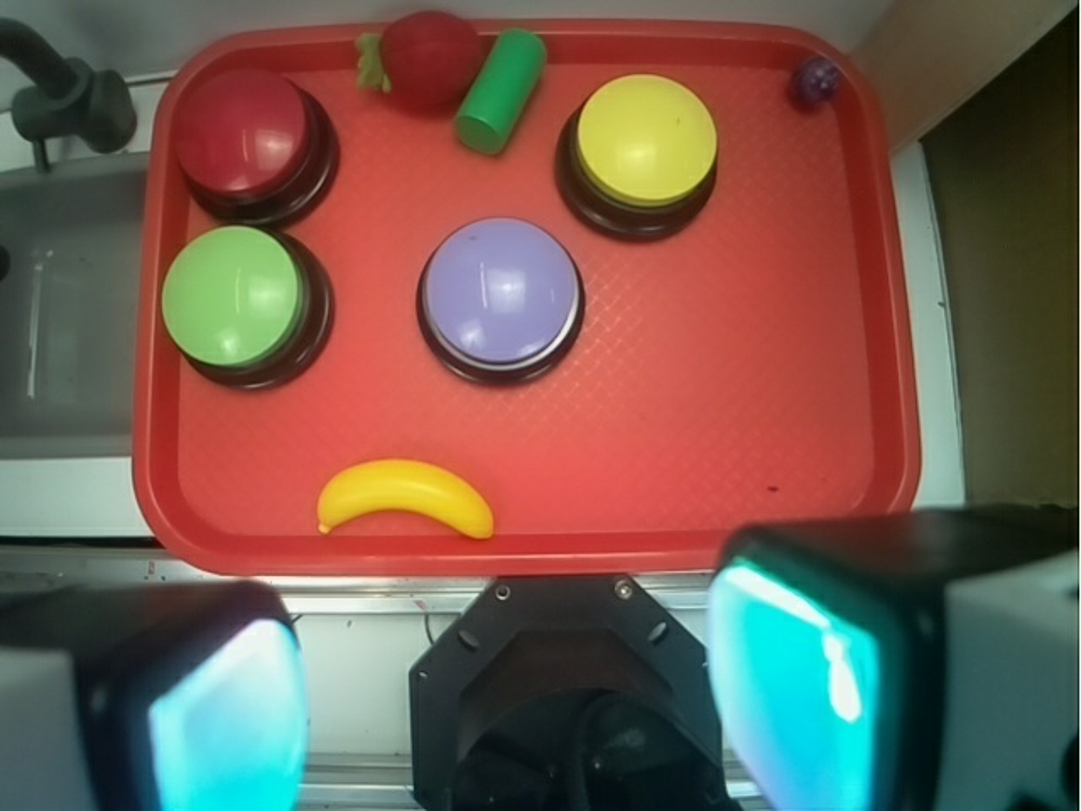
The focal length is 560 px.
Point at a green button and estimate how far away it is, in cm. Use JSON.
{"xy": [230, 296], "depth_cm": 26.2}
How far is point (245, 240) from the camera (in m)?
0.265
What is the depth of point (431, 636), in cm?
29.1
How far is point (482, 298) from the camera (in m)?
0.265
